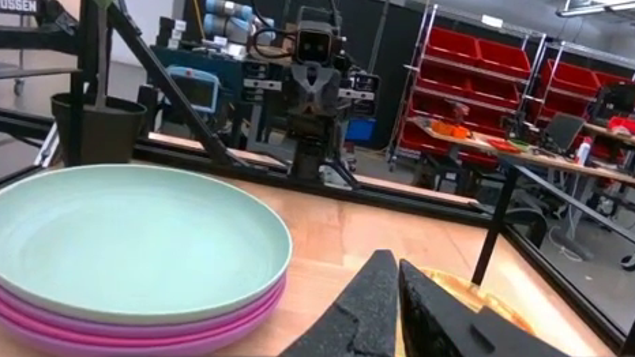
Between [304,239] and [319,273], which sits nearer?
[319,273]

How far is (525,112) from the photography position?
3608 millimetres

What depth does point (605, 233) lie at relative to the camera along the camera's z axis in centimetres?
363.4

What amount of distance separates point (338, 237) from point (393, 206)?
18.4 cm

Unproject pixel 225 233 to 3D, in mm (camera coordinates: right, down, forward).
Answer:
(-73, 44, 359)

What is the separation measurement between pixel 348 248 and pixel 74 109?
0.39 m

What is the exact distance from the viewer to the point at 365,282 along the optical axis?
0.08 m

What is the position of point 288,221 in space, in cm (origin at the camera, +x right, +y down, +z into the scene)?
(-3.9, 5.9, 60.8)

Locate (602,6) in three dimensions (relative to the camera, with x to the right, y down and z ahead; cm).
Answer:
(278.6, -168.5, 413.0)

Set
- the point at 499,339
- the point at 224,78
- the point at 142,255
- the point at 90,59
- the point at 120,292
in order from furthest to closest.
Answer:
the point at 224,78
the point at 90,59
the point at 142,255
the point at 120,292
the point at 499,339

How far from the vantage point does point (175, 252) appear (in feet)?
1.09

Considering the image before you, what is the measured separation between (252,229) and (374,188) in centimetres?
45.3

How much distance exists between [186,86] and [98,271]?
235.9cm

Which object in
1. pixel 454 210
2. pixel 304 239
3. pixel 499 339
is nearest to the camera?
pixel 499 339

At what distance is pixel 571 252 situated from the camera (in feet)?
10.14

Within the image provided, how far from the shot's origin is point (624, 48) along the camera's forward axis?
166.44 inches

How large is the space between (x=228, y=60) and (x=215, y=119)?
34.9 cm

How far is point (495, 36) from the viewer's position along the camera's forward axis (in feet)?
13.21

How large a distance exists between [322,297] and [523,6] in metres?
4.80

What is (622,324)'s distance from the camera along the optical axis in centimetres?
47.3

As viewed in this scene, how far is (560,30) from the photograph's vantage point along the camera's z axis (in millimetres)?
4292

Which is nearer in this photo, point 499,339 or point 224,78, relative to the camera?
point 499,339

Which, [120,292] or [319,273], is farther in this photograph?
[319,273]
